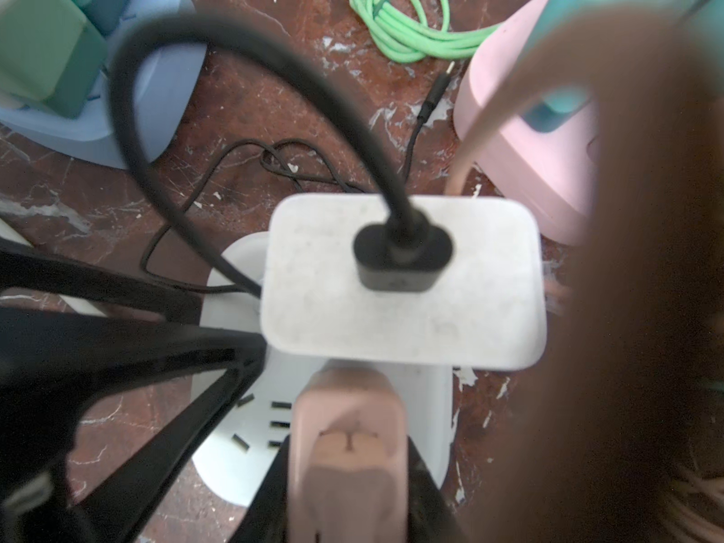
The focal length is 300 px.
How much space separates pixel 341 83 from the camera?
6.60 inches

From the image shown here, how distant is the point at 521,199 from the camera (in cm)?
14.2

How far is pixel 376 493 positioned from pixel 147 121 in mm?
174

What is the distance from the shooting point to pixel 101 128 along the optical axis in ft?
0.438

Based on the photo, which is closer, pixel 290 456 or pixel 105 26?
pixel 290 456

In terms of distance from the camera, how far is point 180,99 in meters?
0.158

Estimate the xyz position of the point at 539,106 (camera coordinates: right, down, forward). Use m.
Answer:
(0.064, -0.056, 0.116)

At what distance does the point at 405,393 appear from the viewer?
0.110 meters

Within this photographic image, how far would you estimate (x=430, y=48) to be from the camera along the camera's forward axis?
15.6 centimetres

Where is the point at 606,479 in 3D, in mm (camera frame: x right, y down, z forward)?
(100, 80, 133)

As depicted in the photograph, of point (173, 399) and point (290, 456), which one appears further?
point (173, 399)

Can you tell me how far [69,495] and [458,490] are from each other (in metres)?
0.133

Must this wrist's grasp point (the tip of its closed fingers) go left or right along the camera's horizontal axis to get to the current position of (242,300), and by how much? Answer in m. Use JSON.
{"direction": "left", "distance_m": 0.040}

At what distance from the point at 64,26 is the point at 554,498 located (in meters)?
0.273

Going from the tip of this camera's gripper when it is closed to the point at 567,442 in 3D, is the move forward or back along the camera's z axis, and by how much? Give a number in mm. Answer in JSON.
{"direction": "forward", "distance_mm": 42}

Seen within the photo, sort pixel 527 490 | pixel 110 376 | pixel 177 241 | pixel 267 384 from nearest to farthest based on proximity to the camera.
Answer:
pixel 110 376
pixel 267 384
pixel 527 490
pixel 177 241

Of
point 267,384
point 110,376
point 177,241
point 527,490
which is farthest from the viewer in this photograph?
point 177,241

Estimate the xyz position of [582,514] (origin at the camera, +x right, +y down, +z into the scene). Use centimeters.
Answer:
(9.0, 9.3, 13.1)

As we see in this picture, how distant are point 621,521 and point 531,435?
4.3 cm

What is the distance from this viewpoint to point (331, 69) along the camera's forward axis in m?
0.169

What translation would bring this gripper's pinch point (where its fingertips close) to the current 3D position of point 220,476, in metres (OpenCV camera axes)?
(-0.045, 0.020, 0.016)

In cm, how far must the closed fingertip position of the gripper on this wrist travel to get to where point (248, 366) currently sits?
3.9

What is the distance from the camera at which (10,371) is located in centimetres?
4.0

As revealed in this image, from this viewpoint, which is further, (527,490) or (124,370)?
(527,490)

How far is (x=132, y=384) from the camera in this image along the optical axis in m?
0.060

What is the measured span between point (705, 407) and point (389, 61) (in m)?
0.206

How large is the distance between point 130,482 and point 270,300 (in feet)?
0.205
